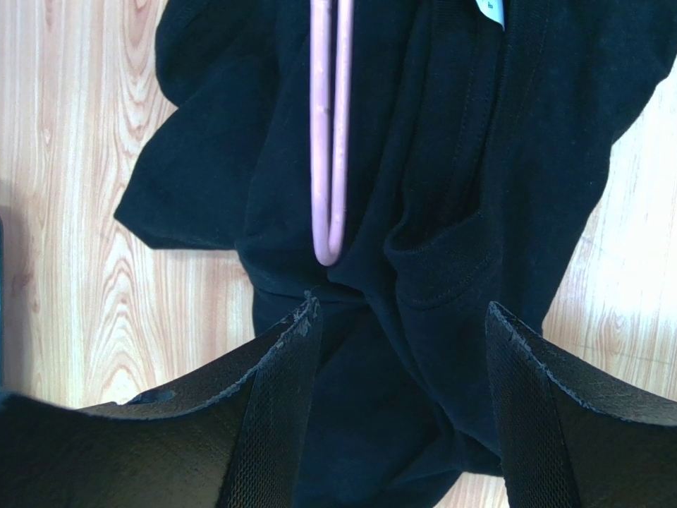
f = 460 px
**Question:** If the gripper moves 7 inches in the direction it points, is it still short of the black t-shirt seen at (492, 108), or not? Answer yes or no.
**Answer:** No.

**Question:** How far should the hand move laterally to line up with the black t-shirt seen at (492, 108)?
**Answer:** That's 1.2 inches to the right.

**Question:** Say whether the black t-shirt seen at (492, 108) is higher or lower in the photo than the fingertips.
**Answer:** In the photo, the black t-shirt seen at (492, 108) appears higher than the fingertips.

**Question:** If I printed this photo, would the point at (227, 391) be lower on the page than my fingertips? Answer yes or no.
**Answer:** Yes.

